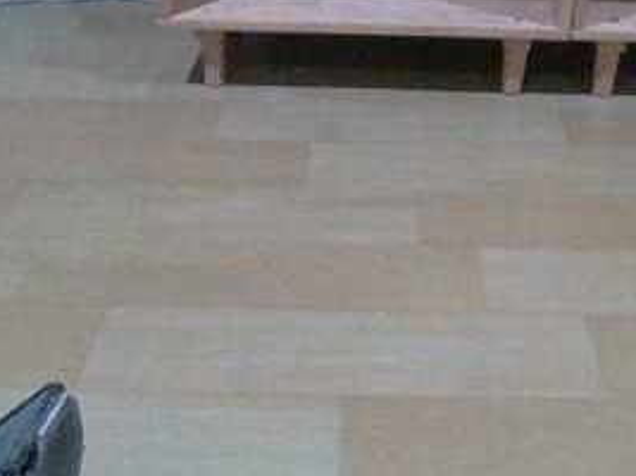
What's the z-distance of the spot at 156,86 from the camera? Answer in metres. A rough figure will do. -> Close to 1.44 metres.
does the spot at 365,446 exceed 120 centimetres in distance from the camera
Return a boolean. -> false
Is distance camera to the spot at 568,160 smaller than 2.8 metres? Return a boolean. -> true
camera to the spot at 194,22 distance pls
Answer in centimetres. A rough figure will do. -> 147 centimetres or so.
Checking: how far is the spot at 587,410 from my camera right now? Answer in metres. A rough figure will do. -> It's roughly 0.84 metres from the lens.
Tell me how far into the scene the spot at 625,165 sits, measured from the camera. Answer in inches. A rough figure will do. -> The spot at 625,165 sits about 48 inches away.
